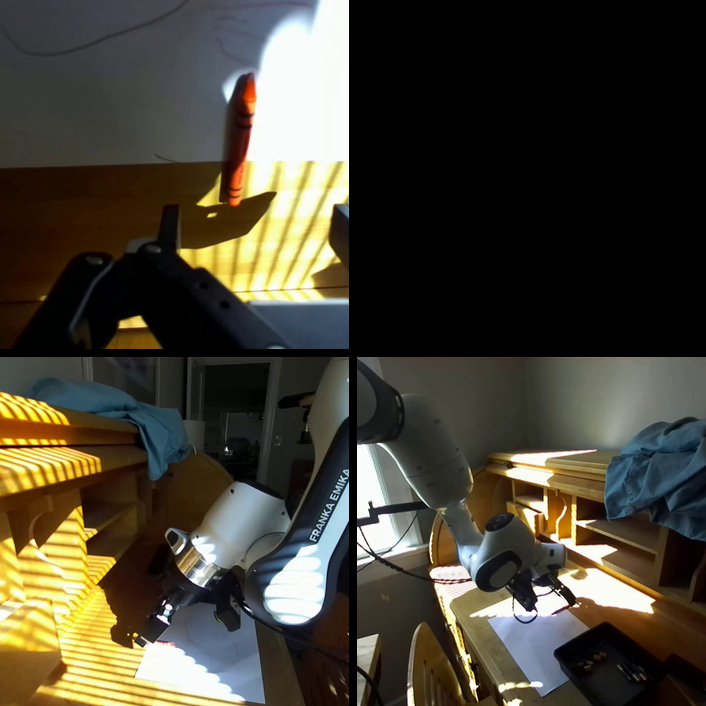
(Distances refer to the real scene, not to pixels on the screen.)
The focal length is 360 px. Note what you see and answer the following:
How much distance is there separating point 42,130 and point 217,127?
7.6cm

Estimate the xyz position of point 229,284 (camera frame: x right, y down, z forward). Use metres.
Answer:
(0.046, 0.094, 0.299)

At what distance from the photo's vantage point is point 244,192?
0.194 meters

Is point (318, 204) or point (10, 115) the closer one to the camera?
point (10, 115)

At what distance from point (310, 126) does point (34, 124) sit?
11.9 cm

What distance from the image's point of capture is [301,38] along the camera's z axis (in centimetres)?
12.2

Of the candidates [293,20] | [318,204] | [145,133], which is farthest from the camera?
[318,204]

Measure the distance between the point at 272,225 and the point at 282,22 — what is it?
136 millimetres

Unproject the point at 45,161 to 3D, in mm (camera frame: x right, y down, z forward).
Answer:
(-62, -6, 174)

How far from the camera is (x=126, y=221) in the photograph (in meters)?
0.217

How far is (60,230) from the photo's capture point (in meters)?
0.226

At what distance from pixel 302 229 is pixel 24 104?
0.575ft

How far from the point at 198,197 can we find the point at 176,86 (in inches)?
3.04

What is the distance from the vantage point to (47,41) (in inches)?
4.87

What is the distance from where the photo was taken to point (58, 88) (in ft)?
0.457

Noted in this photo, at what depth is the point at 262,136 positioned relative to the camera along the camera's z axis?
0.160 meters

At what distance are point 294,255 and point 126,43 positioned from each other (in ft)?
0.645

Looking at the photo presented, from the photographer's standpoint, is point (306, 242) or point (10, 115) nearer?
point (10, 115)

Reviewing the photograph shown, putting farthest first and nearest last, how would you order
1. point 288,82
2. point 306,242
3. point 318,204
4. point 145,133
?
point 306,242
point 318,204
point 145,133
point 288,82

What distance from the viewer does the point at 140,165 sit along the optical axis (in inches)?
6.92

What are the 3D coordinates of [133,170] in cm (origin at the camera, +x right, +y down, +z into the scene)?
(-2.0, -0.2, 17.9)

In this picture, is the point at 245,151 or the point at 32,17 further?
the point at 245,151

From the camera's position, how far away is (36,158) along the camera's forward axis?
17.2 cm
